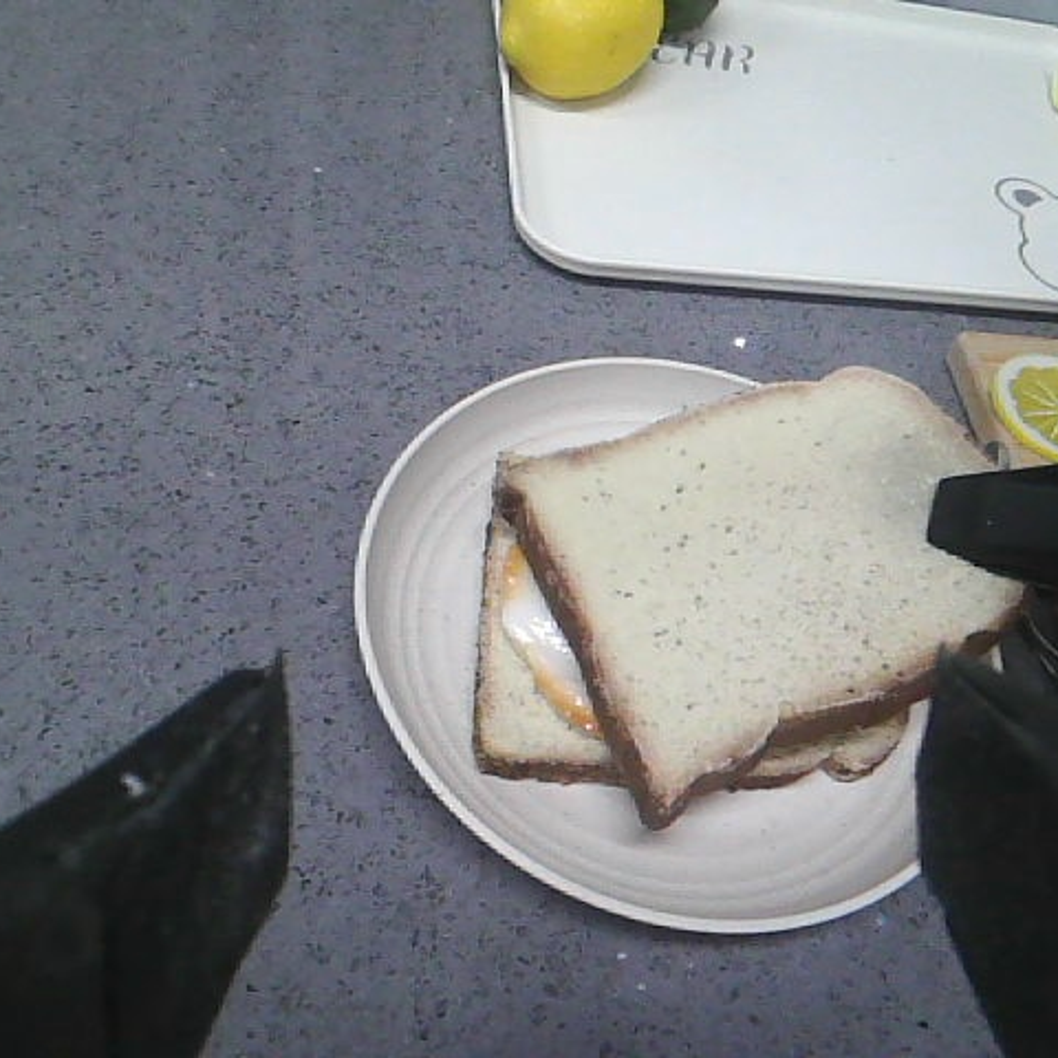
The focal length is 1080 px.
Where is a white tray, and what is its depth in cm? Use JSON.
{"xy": [867, 148], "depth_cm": 55.1}
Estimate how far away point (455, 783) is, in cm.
28.4
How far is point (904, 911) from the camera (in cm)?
30.0
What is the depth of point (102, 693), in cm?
29.6
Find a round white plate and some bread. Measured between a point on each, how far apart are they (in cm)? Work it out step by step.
Round white plate: pixel (754, 860), depth: about 29.8 cm
Bread: pixel (748, 589), depth: about 31.0 cm
Offset in the image plane: about 7.3 cm
Depth offset = 31.0 - 29.8 = 1.2 cm
Distance = sqrt(offset in the image plane^2 + depth offset^2) = sqrt(7.3^2 + 1.2^2) = 7.4 cm
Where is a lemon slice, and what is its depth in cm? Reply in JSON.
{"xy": [1052, 402], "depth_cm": 42.7}
